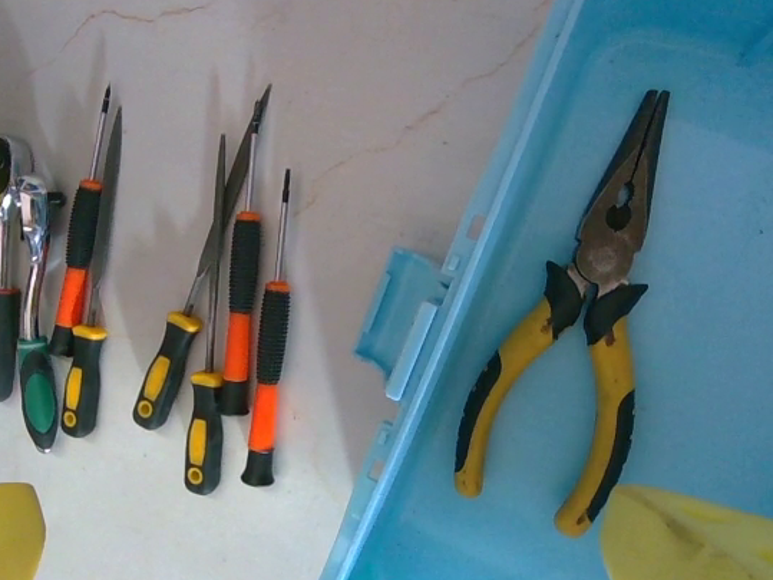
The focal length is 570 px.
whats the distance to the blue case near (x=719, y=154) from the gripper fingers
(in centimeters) 19.1 cm
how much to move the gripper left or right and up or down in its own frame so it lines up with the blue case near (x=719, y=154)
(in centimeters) 13.7 cm to the right / 3.4 cm up
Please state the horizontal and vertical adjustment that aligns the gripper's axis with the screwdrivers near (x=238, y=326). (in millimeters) 38 mm to the left / 51 mm down
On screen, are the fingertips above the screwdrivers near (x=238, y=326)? no
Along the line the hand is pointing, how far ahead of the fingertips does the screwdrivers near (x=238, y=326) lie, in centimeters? 16.1 cm
